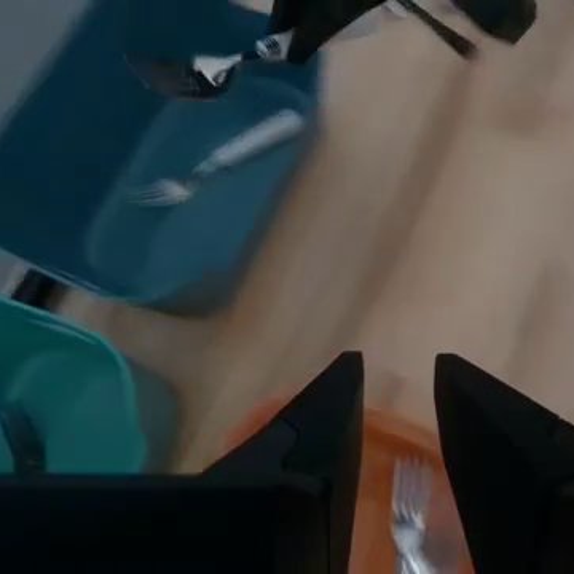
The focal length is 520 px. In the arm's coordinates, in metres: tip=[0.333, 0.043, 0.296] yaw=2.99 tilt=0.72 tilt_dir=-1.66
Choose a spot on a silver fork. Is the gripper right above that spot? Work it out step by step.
Silver fork: pixel (209, 160)
Where the gripper would land: (399, 463)
Error right in the image ≈ -0.167 m
Error up in the image ≈ 0.268 m
Image right, in the arm's axes = (cos(yaw), sin(yaw)) = (cos(2.99), sin(2.99)) = (-0.989, 0.151)
Image up, in the arm's axes = (-sin(yaw), cos(yaw)) = (-0.151, -0.989)
Move = error right × image right + error up × image up = -0.167 × (-0.989, 0.151) + 0.268 × (-0.151, -0.989) = (0.125, -0.290) m
New position = tip + move = (0.333, 0.043) + (0.125, -0.290) = (0.458, -0.247) m
Distance to move = √(0.125² + (-0.290)²) = 0.316 m
Lined up (within 0.02 m)? 0.316 ≥ 0.02, so no
